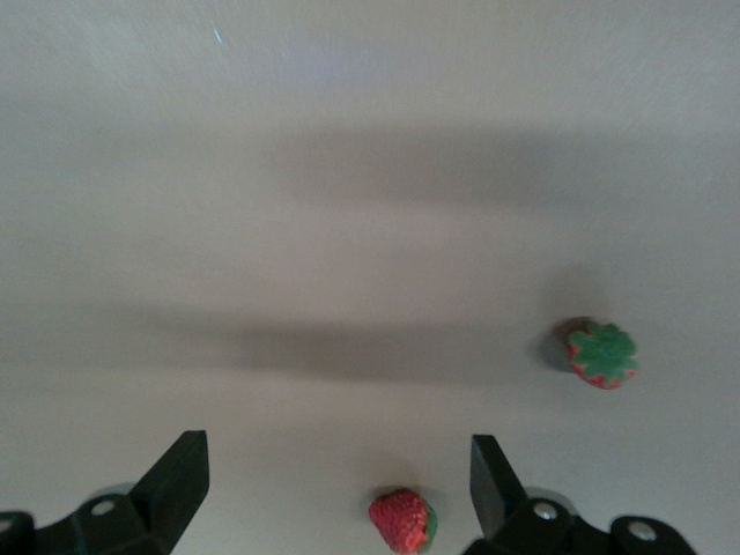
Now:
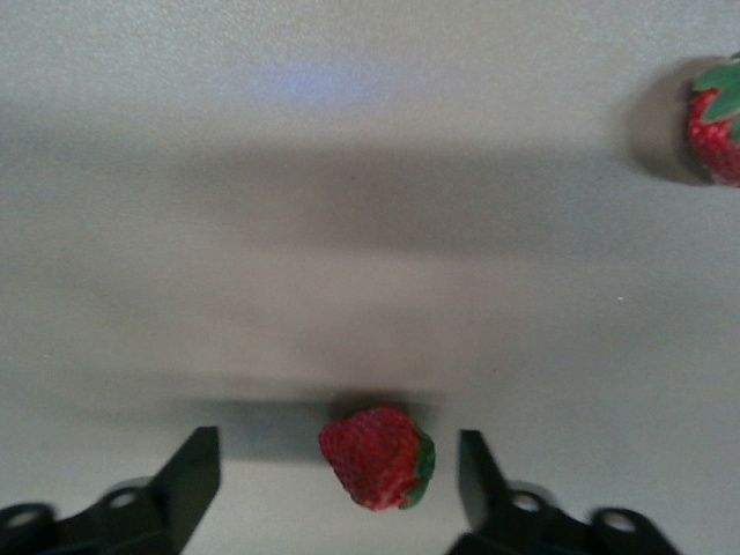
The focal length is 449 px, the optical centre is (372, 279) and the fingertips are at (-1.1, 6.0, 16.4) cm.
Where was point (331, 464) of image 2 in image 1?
[378, 528]
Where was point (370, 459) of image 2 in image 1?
[401, 528]
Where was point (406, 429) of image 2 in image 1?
[420, 508]
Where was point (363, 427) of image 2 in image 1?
[396, 507]
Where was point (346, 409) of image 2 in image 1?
[383, 493]
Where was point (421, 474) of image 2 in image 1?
[429, 534]
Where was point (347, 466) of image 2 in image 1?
[388, 531]
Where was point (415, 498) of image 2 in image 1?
[427, 548]
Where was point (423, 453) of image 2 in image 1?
[430, 522]
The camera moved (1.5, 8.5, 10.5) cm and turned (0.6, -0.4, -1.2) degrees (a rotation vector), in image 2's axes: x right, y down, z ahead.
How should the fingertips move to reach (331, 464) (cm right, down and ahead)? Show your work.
Same point in image 1: (378, 528)
Lens distortion: too large to triangulate
Depth ≈ 15.4 cm
Right of the camera = (x - centre x) × depth / focal length = (331 - 372) × 15.4 / 449 = -1.4 cm
Down from the camera = (y - centre y) × depth / focal length = (464 - 279) × 15.4 / 449 = 6.3 cm
From the fingertips = (right, down, depth) - fingertips = (-1.4, 6.3, 15.4) - (-1.1, 6.0, 16.4) = (-0.3, 0.3, -1.0) cm
Between the fingers? yes
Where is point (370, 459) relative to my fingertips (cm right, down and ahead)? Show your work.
Same point in image 1: (401, 528)
Lens distortion: small
Corrected for the turn = (401, 528) rotated by (-0.6, 0.4, 1.2) degrees = (399, 535)
Disparity in y = 535 - 459 = 76 px
Pixels from centre = 535 - 279 = 256 px
Depth = (focal length × move down - pixels from centre × move ahead) / disparity = (449 × 8.5 - 256 × 10.5) / 76 = (3816.5 - 2688) / 76 = 1128.5 / 76 = 14.8 cm
Right of the camera = (x - centre x) × depth / focal length = (370 - 372) × 14.8 / 449 = -0.1 cm
Down from the camera = (y - centre y) × depth / focal length = (459 - 279) × 14.8 / 449 = 5.9 cm
From the fingertips = (right, down, depth) - fingertips = (-0.1, 5.9, 14.8) - (-1.1, 6.0, 16.4) = (1.0, -0.1, -1.6) cm
Between the fingers? yes
